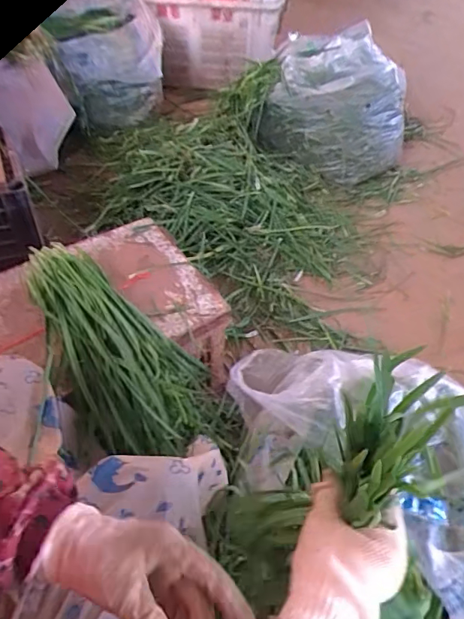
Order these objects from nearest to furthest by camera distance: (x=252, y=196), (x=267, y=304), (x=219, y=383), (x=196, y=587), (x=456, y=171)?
(x=196, y=587)
(x=219, y=383)
(x=267, y=304)
(x=252, y=196)
(x=456, y=171)

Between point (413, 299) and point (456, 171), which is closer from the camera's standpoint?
point (413, 299)

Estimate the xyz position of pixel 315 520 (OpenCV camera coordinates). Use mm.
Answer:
(65, 165, 374)

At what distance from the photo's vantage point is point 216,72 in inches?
62.71

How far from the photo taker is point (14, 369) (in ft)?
2.010

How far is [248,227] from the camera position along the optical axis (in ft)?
4.281

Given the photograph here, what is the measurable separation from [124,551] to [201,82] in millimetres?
1645

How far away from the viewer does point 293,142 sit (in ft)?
4.729

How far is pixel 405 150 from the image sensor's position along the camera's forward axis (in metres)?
1.594

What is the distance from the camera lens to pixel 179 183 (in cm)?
127.2

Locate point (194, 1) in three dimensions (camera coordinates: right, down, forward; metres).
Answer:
(-0.115, -0.952, 1.479)

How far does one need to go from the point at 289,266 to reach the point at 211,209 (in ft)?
0.852

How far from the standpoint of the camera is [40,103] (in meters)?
1.250

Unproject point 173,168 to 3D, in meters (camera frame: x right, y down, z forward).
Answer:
(-0.156, -0.378, 1.281)

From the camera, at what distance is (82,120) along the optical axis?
1430mm

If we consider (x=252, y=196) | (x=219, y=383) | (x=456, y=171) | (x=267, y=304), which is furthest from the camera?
(x=456, y=171)

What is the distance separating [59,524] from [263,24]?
5.362 ft

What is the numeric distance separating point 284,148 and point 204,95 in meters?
0.481

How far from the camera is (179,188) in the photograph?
1272 mm

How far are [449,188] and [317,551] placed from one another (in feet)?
4.667

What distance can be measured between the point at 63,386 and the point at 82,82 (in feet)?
3.361

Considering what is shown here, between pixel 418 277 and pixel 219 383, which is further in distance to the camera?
pixel 418 277

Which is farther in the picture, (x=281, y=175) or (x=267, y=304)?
(x=281, y=175)
